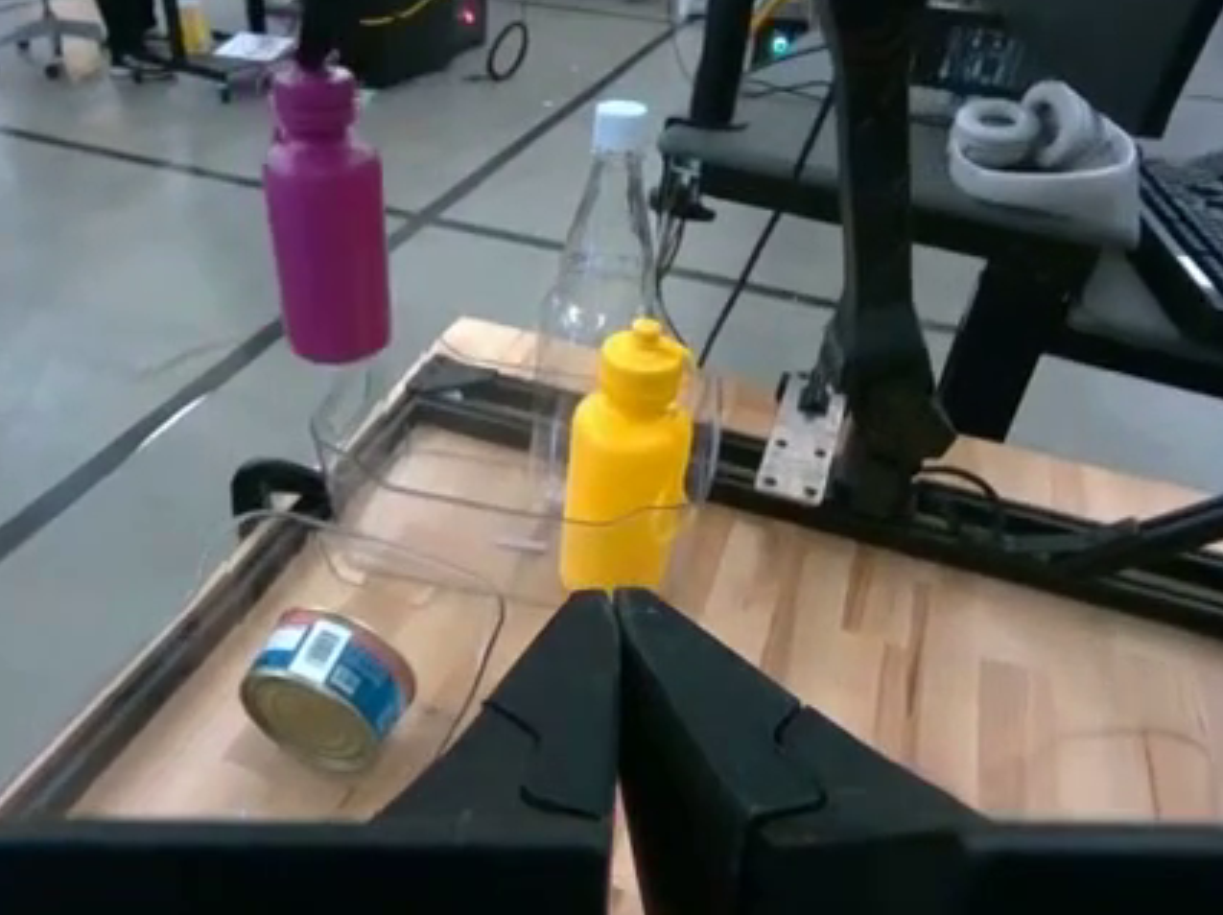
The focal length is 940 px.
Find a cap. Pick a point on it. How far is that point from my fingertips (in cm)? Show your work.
Where the fingertips would meet: pixel (615, 623), depth ≈ 11.0 cm
Cap: pixel (646, 355), depth ≈ 52.1 cm
Ahead = object depth - fingertip depth = 52.1 - 11.0 = 41.1 cm
Right of the fingertips ≈ 5.5 cm
Down from the fingertips ≈ -7.8 cm
Distance = √(ahead² + right² + down²) = √(41.1² + 5.5² + (-7.8)²) = 42.2 cm
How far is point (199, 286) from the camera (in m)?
2.82
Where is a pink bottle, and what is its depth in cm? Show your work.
Location: (326, 197)
Edges: (315, 71), (336, 364)
Size in the image = √((336 - 315)² + (364 - 71)²) = 294 px
Physical size ≈ 17.5 cm
Depth = focal length · physical size / size in the image = 940 · 17.5 / 294 = 56.0 cm
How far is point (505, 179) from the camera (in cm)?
359.2
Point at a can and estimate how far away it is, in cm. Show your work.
Location: (326, 686)
Edges: (263, 649), (393, 729)
Size in the image = √((393 - 263)² + (729 - 649)²) = 153 px
Physical size ≈ 7.7 cm
Depth = focal length · physical size / size in the image = 940 · 7.7 / 153 = 47.3 cm
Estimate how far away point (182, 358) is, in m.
2.48
